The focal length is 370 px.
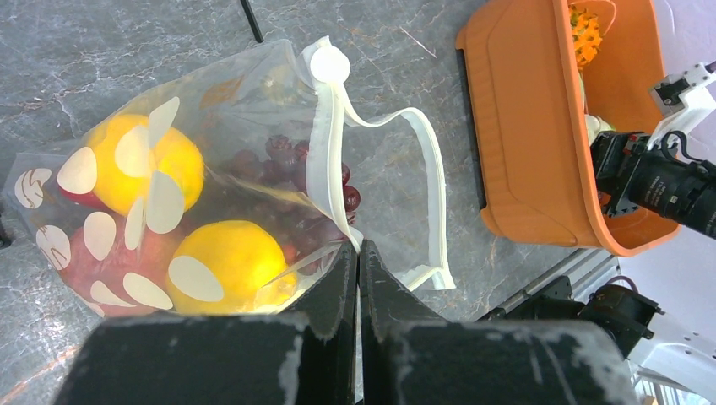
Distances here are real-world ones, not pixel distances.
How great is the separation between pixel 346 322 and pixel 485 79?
49.3cm

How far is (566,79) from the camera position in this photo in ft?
1.272

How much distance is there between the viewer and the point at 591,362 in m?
0.031

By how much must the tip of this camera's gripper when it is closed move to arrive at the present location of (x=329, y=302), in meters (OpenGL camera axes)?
(-0.006, -0.004, 0.064)

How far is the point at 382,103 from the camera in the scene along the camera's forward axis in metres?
0.449

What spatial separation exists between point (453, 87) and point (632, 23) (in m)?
0.302

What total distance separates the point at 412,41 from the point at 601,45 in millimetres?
340

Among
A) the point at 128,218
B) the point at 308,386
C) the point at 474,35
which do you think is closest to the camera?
the point at 308,386

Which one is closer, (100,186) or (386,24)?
(100,186)

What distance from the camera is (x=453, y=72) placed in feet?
1.727

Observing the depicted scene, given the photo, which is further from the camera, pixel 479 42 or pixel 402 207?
pixel 479 42

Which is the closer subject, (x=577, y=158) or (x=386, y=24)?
(x=577, y=158)

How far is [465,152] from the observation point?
52.4 cm

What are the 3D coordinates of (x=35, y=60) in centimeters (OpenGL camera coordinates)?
(-24.5, 10.7, -27.0)

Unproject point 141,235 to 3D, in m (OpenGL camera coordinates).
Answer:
(-0.117, -0.017, -0.191)

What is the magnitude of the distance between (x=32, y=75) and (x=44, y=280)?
0.152 m

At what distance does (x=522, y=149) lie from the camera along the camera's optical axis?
456mm

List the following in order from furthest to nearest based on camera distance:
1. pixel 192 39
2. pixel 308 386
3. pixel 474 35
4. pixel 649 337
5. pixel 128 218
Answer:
1. pixel 474 35
2. pixel 649 337
3. pixel 192 39
4. pixel 128 218
5. pixel 308 386

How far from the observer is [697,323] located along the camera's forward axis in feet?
2.202

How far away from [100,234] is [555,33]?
455mm

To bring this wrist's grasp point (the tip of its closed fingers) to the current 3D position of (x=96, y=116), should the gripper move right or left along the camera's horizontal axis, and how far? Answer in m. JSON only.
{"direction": "left", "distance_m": 0.211}

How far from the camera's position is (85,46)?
0.288 m

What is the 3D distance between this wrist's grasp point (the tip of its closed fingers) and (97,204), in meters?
0.156

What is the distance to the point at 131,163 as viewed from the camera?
19.1 centimetres

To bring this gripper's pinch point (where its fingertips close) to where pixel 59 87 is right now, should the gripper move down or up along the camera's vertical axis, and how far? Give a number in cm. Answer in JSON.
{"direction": "up", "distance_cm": 10.8}

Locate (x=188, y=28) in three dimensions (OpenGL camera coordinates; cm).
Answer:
(-16.1, 16.1, -33.2)

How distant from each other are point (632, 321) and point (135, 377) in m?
0.564
